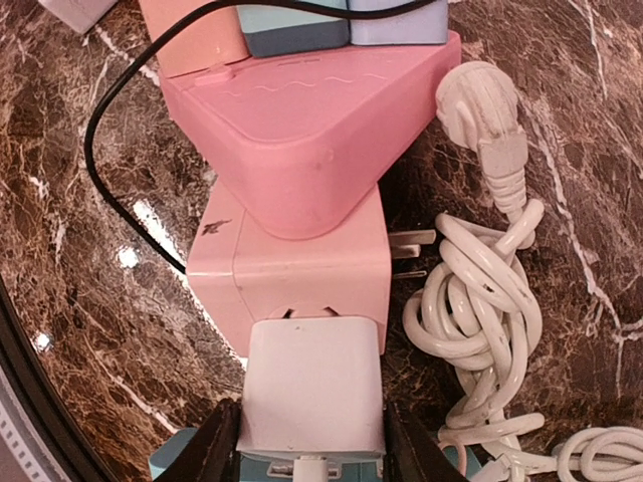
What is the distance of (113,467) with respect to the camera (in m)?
0.181

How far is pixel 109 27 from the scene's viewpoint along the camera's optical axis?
19.3cm

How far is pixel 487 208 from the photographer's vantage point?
160 millimetres

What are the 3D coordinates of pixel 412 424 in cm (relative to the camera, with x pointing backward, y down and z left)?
(-7.6, 4.6, -2.5)

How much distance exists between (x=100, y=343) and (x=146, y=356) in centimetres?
3.6

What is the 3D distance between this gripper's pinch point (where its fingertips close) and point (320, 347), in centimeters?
2.2

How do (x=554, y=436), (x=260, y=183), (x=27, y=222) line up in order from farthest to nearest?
(x=27, y=222), (x=554, y=436), (x=260, y=183)

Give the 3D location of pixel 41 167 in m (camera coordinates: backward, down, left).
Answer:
(-0.195, -0.055, 0.198)

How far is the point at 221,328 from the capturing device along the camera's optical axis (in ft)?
0.359

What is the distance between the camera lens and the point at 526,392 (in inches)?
6.05

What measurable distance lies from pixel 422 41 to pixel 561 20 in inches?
5.76

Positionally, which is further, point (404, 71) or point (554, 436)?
point (554, 436)

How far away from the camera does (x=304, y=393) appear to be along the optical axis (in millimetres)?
87

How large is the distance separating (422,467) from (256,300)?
63mm

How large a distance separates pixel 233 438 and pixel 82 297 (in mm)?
170

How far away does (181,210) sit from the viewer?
0.588 ft

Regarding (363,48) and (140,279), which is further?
(140,279)

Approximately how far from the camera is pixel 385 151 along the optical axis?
100 millimetres

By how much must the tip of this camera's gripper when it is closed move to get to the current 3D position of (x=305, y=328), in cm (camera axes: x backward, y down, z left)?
(-0.6, -2.6, 0.2)

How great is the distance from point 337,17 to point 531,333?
0.482 ft

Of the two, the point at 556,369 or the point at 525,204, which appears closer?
the point at 525,204

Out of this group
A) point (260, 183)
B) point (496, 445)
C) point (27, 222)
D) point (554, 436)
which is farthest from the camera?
point (27, 222)

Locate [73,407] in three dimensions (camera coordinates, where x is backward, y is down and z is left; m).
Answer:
(-0.185, 0.118, 0.170)

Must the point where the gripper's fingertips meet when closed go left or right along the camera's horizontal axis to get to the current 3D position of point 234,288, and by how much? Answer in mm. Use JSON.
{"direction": "left", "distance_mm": 22}

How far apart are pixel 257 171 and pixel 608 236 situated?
0.657ft

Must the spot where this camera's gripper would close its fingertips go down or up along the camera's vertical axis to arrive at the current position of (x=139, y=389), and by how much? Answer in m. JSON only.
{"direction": "down", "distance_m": 0.038}

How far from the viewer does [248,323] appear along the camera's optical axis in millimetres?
106
